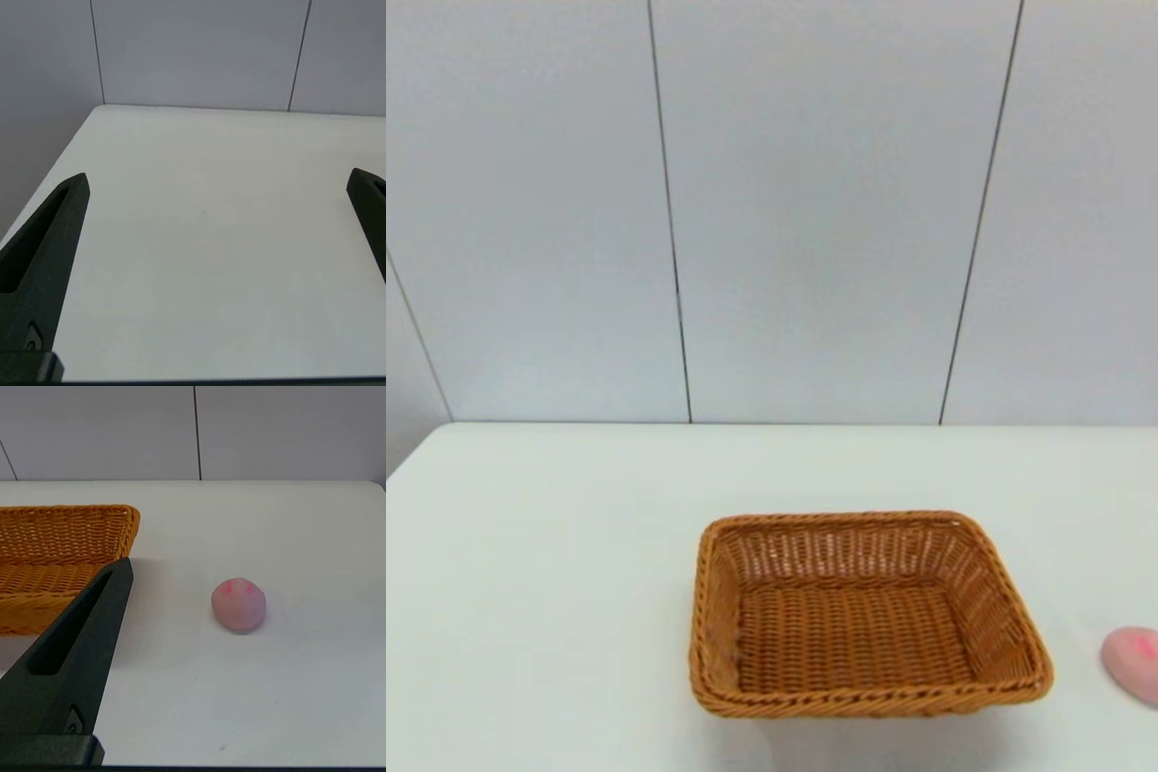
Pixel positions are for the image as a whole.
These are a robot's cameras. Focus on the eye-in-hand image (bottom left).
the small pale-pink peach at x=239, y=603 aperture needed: 6.2 centimetres
